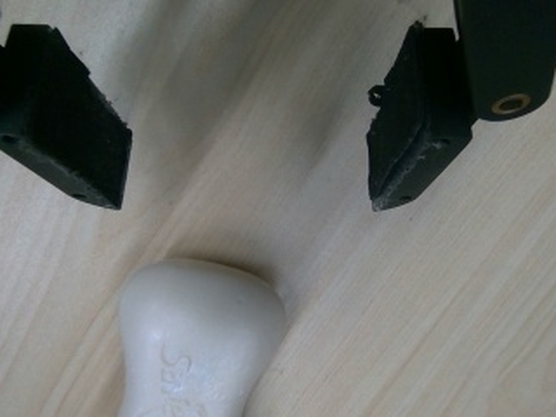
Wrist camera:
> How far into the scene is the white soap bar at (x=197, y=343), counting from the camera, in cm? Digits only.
10.7
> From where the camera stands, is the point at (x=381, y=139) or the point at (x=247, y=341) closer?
point at (x=381, y=139)
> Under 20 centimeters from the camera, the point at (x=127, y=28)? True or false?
true
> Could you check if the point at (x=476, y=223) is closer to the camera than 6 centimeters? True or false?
false
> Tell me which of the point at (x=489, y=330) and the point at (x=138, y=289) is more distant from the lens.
point at (x=489, y=330)
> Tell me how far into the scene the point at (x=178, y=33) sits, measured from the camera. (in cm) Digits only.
11.7
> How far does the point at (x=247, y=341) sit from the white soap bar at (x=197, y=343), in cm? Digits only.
1.4
